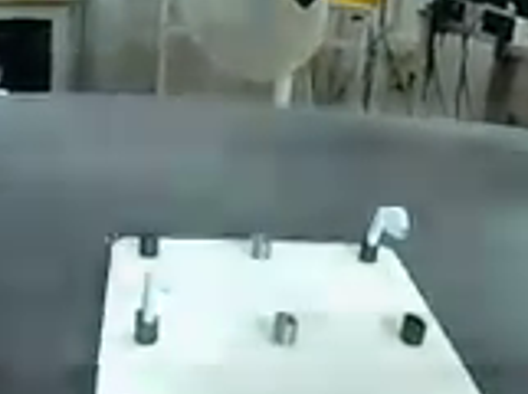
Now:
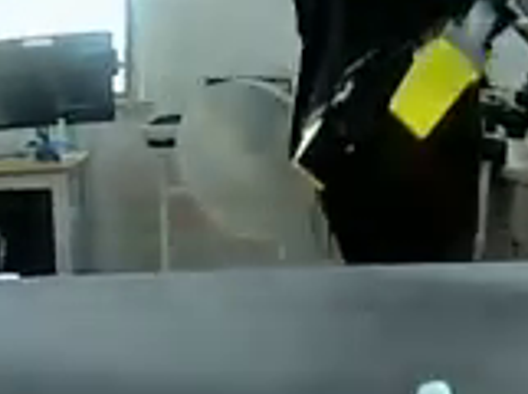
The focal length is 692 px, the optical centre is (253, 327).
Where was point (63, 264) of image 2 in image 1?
[57, 90]
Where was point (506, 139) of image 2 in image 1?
[515, 17]
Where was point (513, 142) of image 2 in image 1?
[521, 21]
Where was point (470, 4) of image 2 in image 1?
out of view
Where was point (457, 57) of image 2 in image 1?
out of view
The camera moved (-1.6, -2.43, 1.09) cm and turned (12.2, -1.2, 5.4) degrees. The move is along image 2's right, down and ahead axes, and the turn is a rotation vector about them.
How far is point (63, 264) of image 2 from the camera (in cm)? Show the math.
In image 1: (57, 90)
Lens distortion: too large to triangulate
Depth ≈ 215.6 cm
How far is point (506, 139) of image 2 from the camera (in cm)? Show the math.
In image 1: (515, 17)
Lens distortion: too large to triangulate
Depth ≈ 181.8 cm
